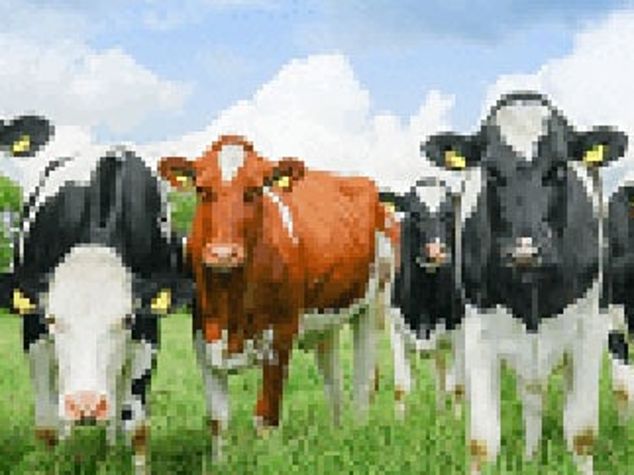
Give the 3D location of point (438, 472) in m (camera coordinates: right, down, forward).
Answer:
(0.74, 1.43, 5.85)

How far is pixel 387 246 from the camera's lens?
1020 cm

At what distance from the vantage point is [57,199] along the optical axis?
266 inches

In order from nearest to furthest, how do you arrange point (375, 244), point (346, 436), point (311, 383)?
point (346, 436) → point (375, 244) → point (311, 383)

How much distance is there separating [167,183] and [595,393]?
3.37m

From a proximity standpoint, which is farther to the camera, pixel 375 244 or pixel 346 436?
pixel 375 244

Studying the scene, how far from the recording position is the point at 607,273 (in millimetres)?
6491

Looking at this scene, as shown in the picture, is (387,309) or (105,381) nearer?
(105,381)

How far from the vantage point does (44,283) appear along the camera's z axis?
630cm

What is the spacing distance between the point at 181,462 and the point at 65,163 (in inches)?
102

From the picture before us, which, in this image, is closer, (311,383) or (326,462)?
(326,462)

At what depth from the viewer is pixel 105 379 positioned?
5919 millimetres

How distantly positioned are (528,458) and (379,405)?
14.9ft

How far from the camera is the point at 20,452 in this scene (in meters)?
7.62

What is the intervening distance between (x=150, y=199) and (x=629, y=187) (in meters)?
4.88

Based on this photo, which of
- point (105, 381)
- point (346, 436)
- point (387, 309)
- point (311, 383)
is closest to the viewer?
point (105, 381)

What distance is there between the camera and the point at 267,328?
725 centimetres

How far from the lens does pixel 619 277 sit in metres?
9.21

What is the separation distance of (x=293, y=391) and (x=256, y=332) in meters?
5.52

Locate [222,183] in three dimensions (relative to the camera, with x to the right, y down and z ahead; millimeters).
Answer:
(-649, -370, 6584)

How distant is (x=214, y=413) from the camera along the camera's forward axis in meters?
7.06

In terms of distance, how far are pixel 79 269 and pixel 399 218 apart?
563 centimetres

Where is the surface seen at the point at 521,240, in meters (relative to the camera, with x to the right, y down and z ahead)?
(1.16, 0.02, 5.61)
